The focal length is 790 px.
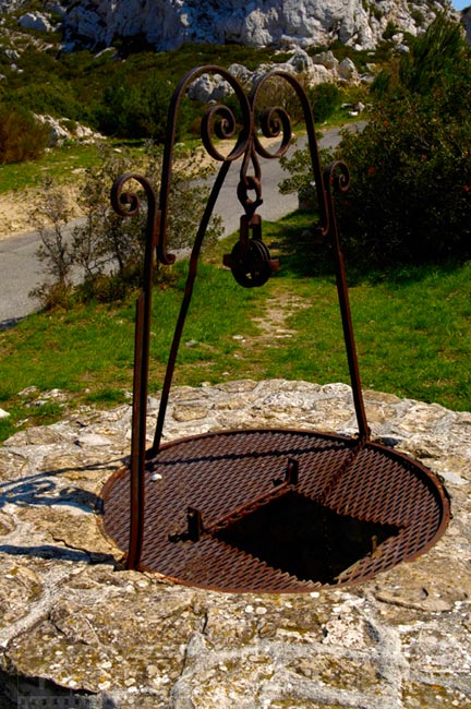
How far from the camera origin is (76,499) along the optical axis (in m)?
3.35

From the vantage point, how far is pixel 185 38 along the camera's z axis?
41.1m

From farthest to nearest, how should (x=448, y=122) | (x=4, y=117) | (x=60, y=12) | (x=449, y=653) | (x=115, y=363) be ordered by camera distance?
(x=60, y=12) → (x=4, y=117) → (x=448, y=122) → (x=115, y=363) → (x=449, y=653)

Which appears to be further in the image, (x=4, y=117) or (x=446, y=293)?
(x=4, y=117)

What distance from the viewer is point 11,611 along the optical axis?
2.55 m

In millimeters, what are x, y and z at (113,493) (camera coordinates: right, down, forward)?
(-523, 599, 3410)

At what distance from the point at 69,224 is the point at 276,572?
27.8 feet

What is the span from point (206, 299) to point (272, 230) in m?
2.98

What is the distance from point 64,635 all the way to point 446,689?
44.6 inches

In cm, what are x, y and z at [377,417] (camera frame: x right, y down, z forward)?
(73, 32, 408)

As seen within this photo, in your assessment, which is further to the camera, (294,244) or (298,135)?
(298,135)

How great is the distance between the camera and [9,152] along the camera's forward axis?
13.7 metres

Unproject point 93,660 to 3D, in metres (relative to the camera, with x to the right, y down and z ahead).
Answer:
(-0.42, 0.90, 2.32)

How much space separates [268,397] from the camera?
438 centimetres

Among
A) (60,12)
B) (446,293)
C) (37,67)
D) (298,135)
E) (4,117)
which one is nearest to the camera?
(446,293)

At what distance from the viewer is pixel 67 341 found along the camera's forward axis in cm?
617

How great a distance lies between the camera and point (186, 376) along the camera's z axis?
5.27m

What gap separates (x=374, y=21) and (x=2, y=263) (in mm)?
39833

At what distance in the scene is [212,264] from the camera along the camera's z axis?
326 inches

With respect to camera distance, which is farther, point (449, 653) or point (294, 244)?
point (294, 244)

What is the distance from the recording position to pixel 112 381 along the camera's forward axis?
17.1 ft

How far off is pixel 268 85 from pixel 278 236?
10305mm

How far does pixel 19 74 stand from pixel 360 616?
38.7 metres
